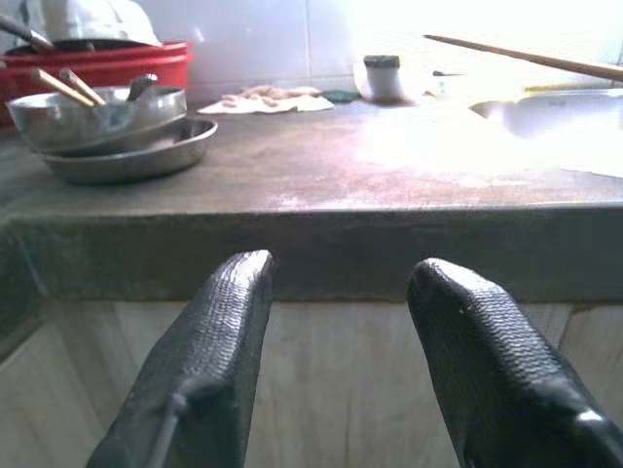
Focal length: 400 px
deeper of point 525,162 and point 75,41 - Point 75,41
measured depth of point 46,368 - 331 mm
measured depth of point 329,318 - 329 mm
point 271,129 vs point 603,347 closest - Point 603,347
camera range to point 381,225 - 270 mm
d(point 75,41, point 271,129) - 281 mm
